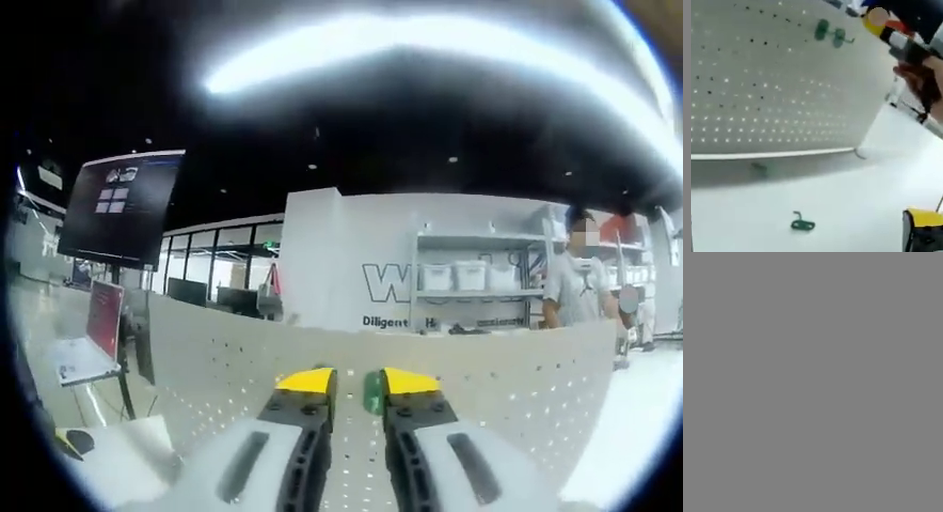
Give me the range from the camera to the upright white perforated mounting plate at (730, 58).
That's 0.277 m.
How far back from the lens is the point at (742, 240)?
Looks like 0.241 m.
please estimate depth for the white table at (730, 202)
0.293 m.
Distance of the point at (817, 68) from the lens?
0.393 m, roughly.
What distance is the point at (776, 163) from the camera at?
That's 0.445 m.
What's the z-distance of the point at (829, 16) from the camera?
I'd say 0.335 m.
the camera and the point at (938, 99) more than 0.19 m apart? (yes/no)
yes
